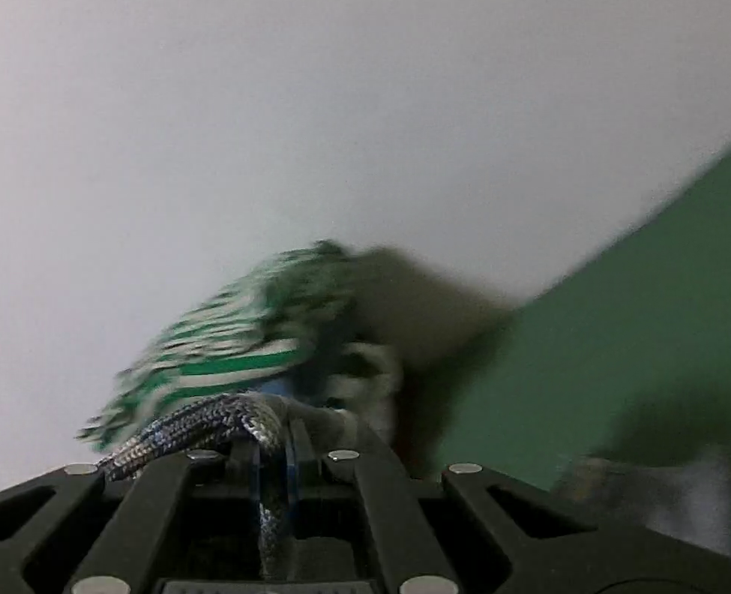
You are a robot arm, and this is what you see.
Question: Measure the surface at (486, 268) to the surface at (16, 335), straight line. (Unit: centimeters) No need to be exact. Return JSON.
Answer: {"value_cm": 64}

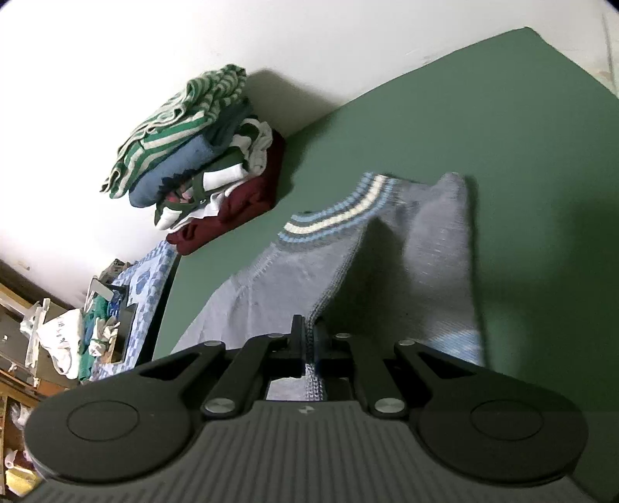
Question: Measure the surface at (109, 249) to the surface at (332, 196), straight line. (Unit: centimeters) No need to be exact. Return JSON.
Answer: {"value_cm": 94}

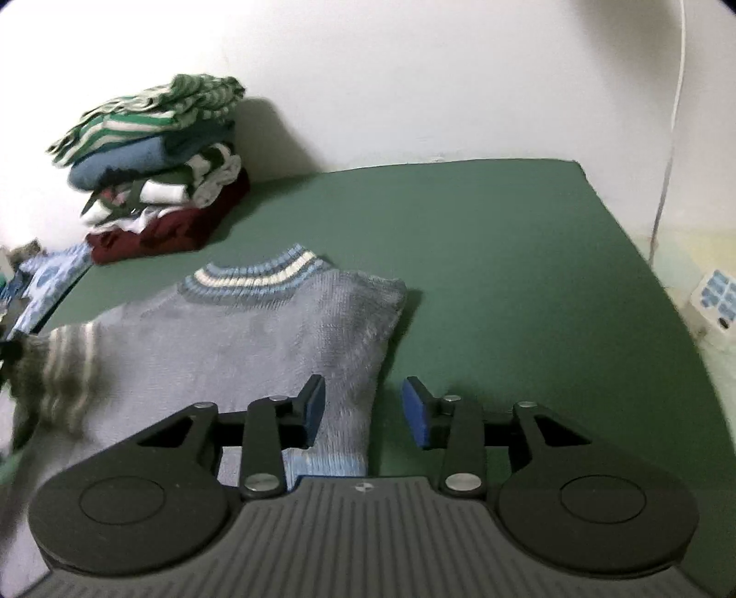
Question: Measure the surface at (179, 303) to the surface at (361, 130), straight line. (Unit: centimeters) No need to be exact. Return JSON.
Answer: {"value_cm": 35}

